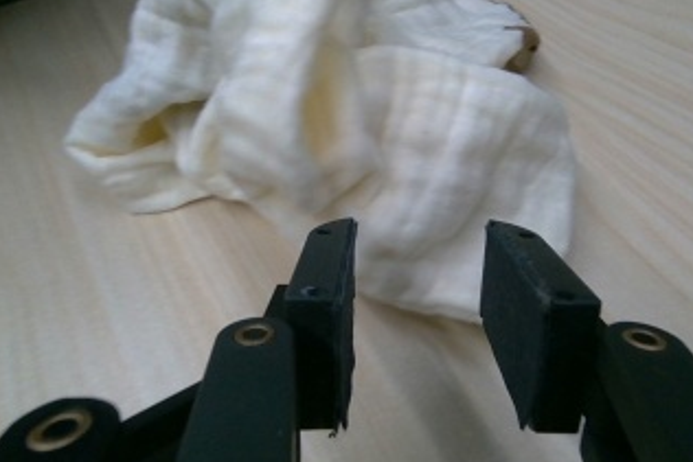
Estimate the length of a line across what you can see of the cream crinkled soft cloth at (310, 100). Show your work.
Actual size ≈ 14.7 cm
Endpoints: (129, 35), (570, 195)
Size in the image = sqrt((570 - 129)^2 + (195 - 35)^2) = 469 px
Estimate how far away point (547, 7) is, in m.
0.220
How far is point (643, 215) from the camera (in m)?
0.153
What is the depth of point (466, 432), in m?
0.121
